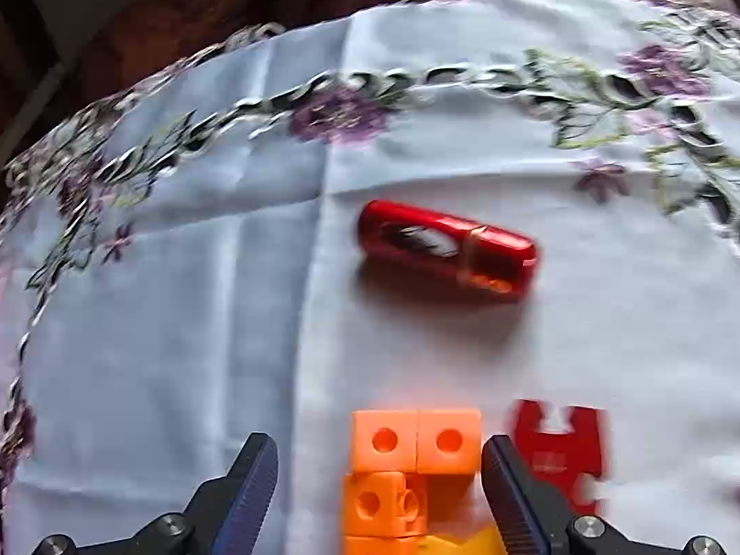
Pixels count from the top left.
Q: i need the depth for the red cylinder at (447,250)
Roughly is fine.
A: 15 centimetres
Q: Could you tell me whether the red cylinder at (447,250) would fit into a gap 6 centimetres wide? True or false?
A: true
